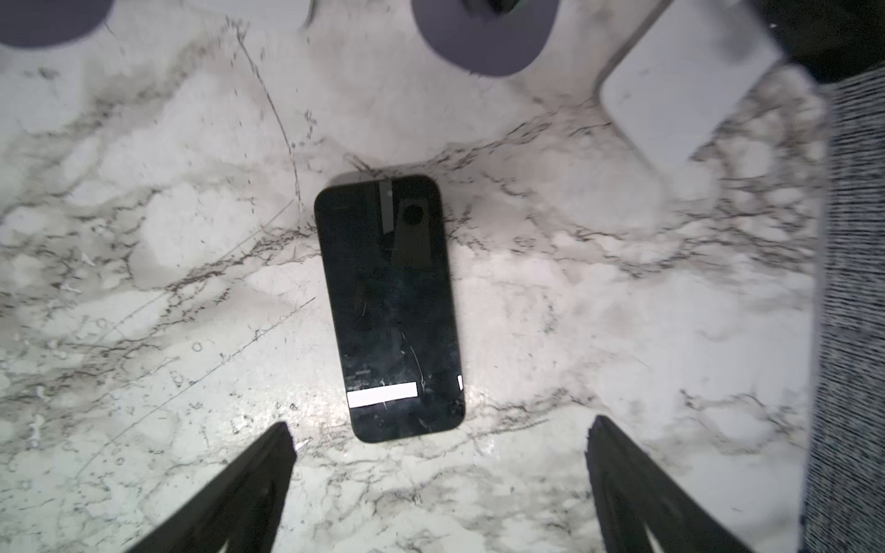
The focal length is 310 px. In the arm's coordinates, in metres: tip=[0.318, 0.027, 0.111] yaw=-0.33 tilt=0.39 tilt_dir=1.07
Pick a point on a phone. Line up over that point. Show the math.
Phone: pixel (390, 307)
Spot straight below the gripper: (415, 343)
Offset right in the picture ≈ -0.014 m
Offset up in the picture ≈ 0.020 m
Picture right, in the arm's axes = (cos(yaw), sin(yaw)) = (cos(-0.33), sin(-0.33)) = (0.946, -0.324)
Picture up, in the arm's axes = (-sin(yaw), cos(yaw)) = (0.324, 0.946)
Move = offset right · picture right + offset up · picture up = -0.014 · (0.946, -0.324) + 0.020 · (0.324, 0.946) = (-0.007, 0.023) m
New position = tip + move = (0.318, 0.027) + (-0.007, 0.023) = (0.311, 0.050) m
Distance to move = √((-0.007)² + 0.023²) = 0.024 m
Lined up before moving (within 0.02 m)? 0.024 ≥ 0.02, so no
